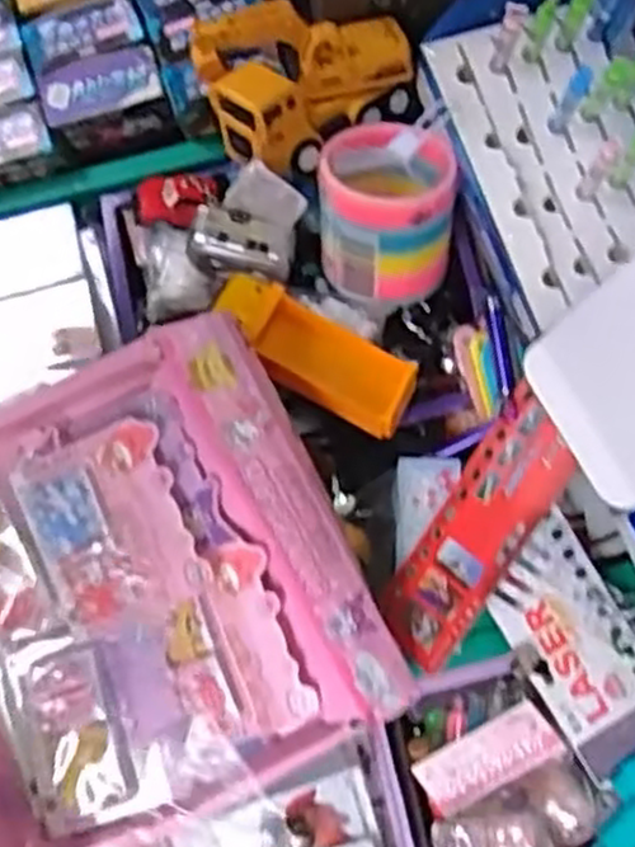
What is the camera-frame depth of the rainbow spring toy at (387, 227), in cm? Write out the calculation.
Edge pixels: (386, 121), (386, 312)
True size parallel to the image plane ~ 12.8 cm
Size in pixels = 312 - 121 = 191 px
Focal length ~ 930 px
Depth = focal length * true size / size in pixels = 930 * 12.8 / 191 = 62.3 cm
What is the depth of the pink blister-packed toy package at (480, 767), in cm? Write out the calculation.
Edge pixels: (424, 792), (551, 725)
True size parallel to the image plane ~ 9.0 cm
Size in pixels = sqrt((551 - 424)**2 + (792 - 725)**2) = 144 px
Depth = focal length * true size / size in pixels = 930 * 9.0 / 144 = 58.1 cm
